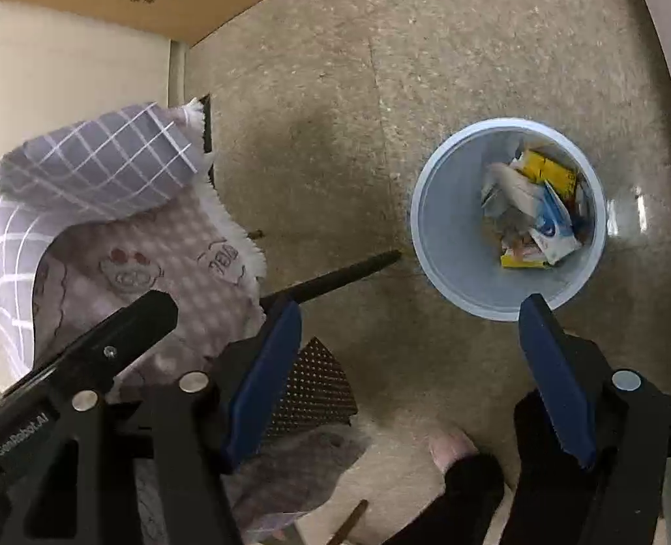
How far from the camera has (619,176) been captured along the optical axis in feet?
1.784

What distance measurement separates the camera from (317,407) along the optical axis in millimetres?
647

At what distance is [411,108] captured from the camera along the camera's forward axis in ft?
2.481

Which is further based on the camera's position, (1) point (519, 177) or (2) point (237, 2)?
(2) point (237, 2)

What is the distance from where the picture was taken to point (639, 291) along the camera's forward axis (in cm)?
55.6

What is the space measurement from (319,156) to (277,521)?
2.492 ft

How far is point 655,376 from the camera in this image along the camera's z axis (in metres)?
0.555

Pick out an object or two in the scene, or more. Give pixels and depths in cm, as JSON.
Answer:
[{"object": "bin", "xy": [434, 214], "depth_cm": 53.7}]

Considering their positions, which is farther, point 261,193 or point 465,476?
point 261,193

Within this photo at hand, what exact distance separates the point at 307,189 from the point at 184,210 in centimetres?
48.5

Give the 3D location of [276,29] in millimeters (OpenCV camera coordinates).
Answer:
(-189, -645, 946)

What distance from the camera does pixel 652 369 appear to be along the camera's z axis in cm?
55.7

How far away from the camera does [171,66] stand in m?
1.169

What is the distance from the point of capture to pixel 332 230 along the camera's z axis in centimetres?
92.2

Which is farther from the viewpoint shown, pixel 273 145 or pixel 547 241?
pixel 273 145

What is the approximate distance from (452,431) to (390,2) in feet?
3.182

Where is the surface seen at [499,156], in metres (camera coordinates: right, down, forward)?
(0.253, -0.177, 0.567)

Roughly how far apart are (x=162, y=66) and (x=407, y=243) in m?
1.019
